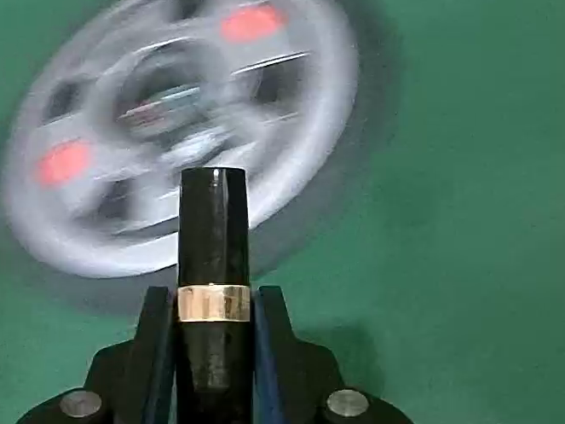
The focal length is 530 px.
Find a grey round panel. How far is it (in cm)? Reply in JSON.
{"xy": [186, 119], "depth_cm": 25.1}
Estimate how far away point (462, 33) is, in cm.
21.3
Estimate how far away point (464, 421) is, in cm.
14.1
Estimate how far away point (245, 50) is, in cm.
25.8
